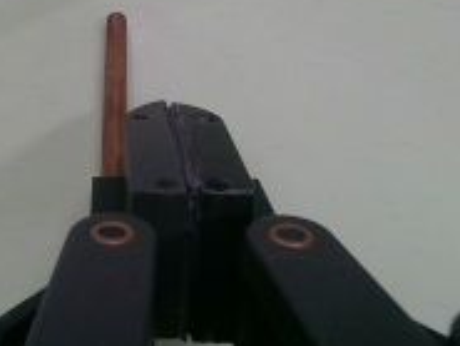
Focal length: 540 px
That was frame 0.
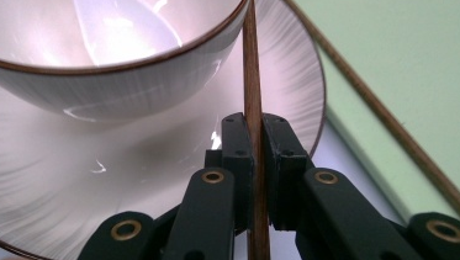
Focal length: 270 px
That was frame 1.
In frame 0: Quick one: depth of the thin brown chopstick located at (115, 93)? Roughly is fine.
117 mm.
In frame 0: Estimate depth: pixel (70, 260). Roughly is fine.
63 mm.
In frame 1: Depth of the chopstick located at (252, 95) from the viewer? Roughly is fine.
106 mm.
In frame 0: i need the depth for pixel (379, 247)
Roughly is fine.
124 mm.
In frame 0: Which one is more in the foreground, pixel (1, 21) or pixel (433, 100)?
Pixel (1, 21).
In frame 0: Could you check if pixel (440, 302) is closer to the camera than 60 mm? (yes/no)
No.
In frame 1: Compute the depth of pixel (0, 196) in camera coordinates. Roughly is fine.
108 mm.
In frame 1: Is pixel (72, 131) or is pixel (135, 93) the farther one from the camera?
Pixel (72, 131).
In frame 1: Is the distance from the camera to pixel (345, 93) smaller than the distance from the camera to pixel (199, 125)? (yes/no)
No.
